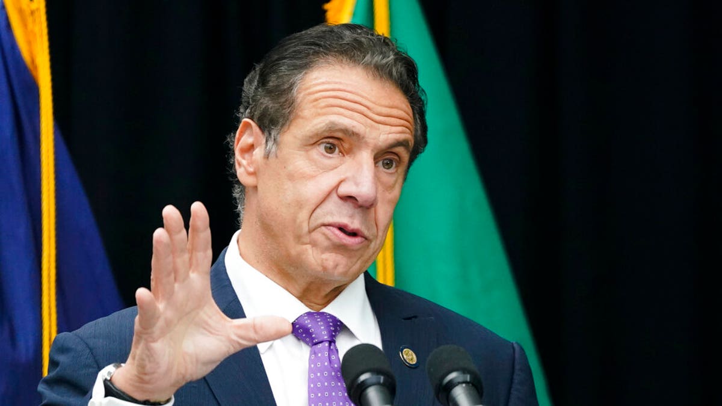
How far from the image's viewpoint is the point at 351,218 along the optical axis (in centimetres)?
497

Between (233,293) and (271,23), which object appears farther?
(271,23)

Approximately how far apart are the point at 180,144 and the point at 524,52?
120 cm

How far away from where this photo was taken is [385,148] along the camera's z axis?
518 cm

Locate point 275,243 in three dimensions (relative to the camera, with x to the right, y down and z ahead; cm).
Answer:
(-21, 10, 514)

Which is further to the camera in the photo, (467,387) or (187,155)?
(187,155)

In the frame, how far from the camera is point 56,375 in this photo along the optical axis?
15.1 ft

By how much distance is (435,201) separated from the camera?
21.8 feet

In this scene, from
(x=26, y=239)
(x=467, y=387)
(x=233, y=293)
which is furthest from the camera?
(x=26, y=239)

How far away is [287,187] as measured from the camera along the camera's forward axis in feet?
16.7

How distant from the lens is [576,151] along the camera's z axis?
669 cm

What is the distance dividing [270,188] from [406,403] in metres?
0.67

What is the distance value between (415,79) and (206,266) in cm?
181

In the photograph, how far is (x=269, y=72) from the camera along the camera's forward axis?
5477mm

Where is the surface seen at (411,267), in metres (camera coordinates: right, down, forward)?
(0.16, 0.21, 6.65)

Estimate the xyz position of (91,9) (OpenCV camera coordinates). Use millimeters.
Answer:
(-834, -597, 6398)

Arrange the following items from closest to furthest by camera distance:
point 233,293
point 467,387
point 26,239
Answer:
point 467,387 < point 233,293 < point 26,239

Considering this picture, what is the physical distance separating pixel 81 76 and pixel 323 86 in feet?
4.60

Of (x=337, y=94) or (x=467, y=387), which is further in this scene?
(x=337, y=94)

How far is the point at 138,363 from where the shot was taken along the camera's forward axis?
3.79 m

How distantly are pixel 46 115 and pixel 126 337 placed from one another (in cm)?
135

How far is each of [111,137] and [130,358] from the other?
102 inches

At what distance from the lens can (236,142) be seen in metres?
5.51
